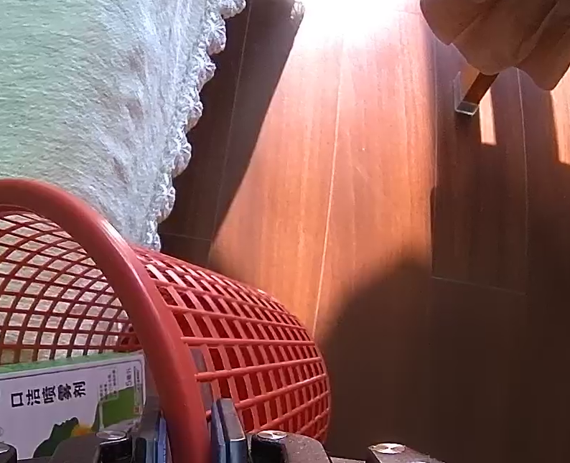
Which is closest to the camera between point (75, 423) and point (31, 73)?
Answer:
point (75, 423)
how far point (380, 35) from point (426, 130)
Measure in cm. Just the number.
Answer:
18.3
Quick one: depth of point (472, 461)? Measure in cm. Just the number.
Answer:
66.4
